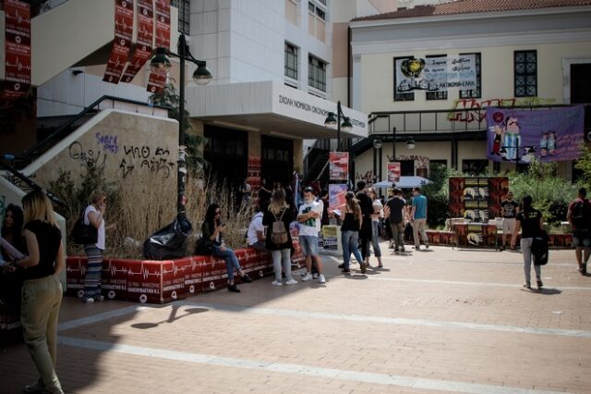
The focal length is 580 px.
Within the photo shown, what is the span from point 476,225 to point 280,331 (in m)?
13.4

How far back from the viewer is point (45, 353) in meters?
5.04

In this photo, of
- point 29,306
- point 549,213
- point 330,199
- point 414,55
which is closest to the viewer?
point 29,306

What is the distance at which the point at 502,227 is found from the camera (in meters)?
18.8

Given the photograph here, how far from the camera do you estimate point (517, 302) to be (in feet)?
31.6

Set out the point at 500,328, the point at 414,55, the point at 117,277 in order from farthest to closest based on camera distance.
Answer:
the point at 414,55 → the point at 117,277 → the point at 500,328

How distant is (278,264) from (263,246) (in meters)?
0.88

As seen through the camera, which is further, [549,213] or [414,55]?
[414,55]

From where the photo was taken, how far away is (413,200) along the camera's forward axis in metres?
19.0

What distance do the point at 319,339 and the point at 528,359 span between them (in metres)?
2.39

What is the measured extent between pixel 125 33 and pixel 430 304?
1125 centimetres

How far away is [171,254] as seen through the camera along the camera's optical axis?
10016 mm

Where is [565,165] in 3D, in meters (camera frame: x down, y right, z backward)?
(-1.79, 15.19, -32.84)

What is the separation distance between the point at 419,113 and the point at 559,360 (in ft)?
97.2

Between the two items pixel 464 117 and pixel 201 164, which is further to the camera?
pixel 464 117

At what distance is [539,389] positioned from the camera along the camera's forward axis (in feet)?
17.7

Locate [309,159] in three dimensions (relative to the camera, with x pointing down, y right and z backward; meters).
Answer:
(-2.18, 0.83, -33.97)

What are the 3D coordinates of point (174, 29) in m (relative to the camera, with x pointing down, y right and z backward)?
(-5.09, -3.66, -17.73)

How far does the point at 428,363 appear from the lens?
622 cm

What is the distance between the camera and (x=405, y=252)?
17.7 meters

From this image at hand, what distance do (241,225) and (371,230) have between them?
3.10 metres

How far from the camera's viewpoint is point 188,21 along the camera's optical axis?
25250 millimetres
